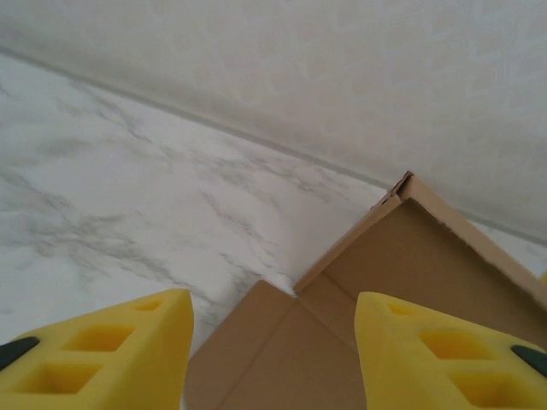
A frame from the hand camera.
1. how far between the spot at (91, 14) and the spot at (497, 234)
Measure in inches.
27.1 inches
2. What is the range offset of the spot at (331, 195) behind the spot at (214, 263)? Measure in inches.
5.1 inches
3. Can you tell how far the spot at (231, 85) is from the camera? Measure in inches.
17.2 inches
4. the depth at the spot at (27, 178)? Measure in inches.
12.5 inches
